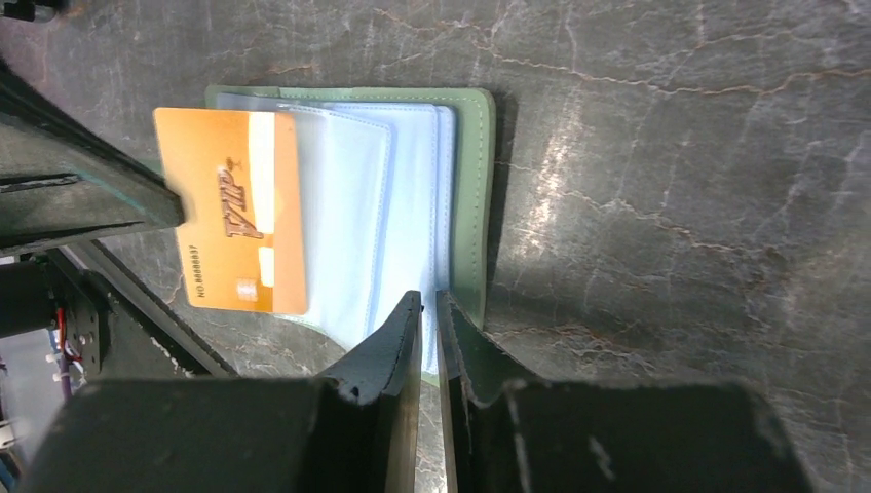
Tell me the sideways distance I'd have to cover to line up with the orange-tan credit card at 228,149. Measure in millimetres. left by 77 millimetres
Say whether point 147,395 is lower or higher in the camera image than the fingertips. lower
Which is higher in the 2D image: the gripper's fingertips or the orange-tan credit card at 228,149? the orange-tan credit card at 228,149
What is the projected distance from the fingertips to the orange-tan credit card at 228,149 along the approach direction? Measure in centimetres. 5.5 centimetres
